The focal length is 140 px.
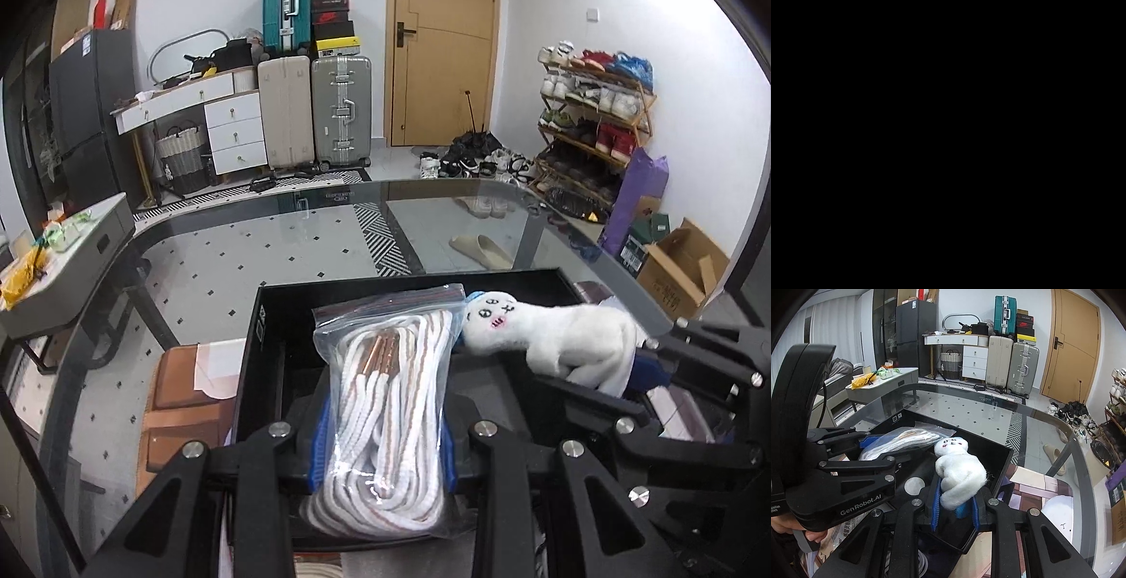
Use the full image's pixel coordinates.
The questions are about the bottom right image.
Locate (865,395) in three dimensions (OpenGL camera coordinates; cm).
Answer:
(-70.2, 37.6, -85.6)

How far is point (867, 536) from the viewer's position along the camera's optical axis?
0.154 feet

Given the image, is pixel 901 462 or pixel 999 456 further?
pixel 999 456

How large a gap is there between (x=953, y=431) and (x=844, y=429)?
13.9 cm

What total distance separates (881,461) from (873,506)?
40 mm

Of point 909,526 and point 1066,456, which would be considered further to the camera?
point 1066,456

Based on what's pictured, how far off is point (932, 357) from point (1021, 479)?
2.34 m

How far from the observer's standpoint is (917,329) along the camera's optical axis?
4.823 ft

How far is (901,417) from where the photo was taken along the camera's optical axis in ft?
0.68

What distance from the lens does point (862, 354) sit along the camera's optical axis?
83.08 inches

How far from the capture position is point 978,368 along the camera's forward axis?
5.405 ft

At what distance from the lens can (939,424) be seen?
0.601ft

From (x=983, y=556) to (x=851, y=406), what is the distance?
1.97m

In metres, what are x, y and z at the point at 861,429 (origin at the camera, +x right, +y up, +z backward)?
(-0.281, 0.040, -0.338)

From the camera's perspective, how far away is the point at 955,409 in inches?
17.14

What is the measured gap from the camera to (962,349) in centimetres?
172.7

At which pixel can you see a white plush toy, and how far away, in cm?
(959,471), 9.0 cm

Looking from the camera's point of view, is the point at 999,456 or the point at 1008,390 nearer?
the point at 999,456
